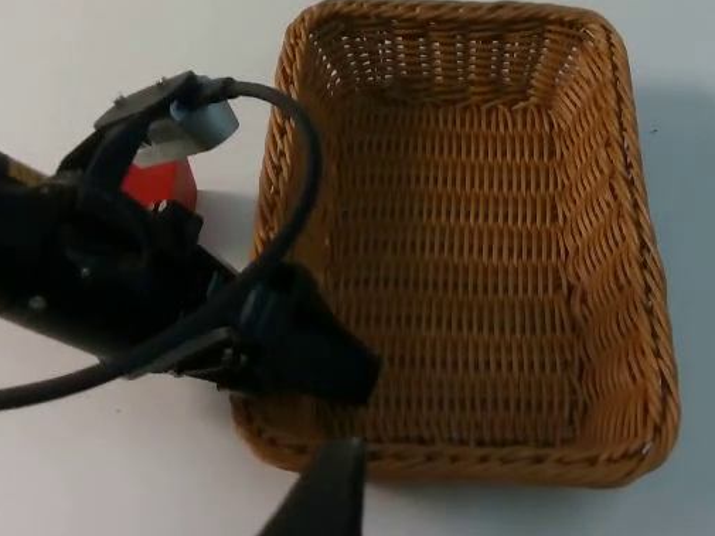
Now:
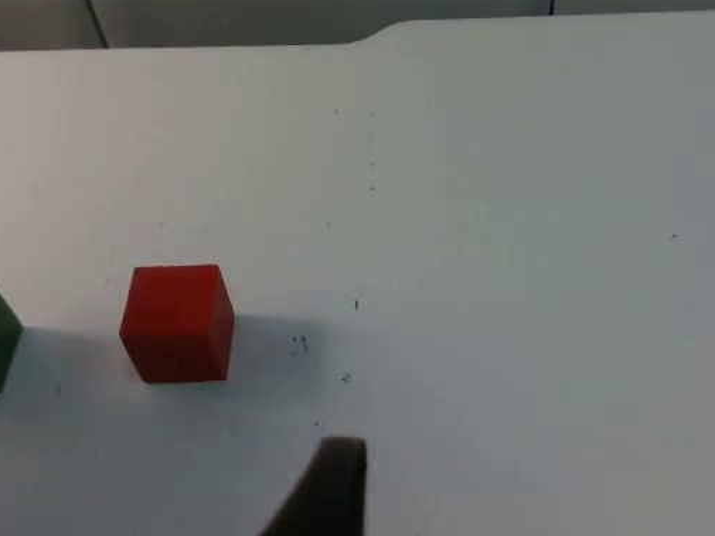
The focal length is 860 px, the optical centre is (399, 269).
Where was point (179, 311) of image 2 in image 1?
[138, 181]
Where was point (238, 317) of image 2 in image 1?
[199, 191]
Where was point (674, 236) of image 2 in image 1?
[654, 129]
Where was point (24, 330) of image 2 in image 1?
out of view
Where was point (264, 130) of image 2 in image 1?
out of view
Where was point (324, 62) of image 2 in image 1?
out of view
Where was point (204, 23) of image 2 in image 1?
out of view
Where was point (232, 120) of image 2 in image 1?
out of view
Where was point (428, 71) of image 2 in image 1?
out of view
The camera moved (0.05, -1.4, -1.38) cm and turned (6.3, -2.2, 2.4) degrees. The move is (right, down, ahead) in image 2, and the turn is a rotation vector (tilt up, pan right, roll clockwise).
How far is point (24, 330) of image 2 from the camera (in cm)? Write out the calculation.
Same point in image 1: out of view, so can't triangulate
Depth by eye ≈ 54.7 cm
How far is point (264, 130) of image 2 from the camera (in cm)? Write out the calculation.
Same point in image 1: out of view, so can't triangulate
Depth by eye ≈ 65.2 cm
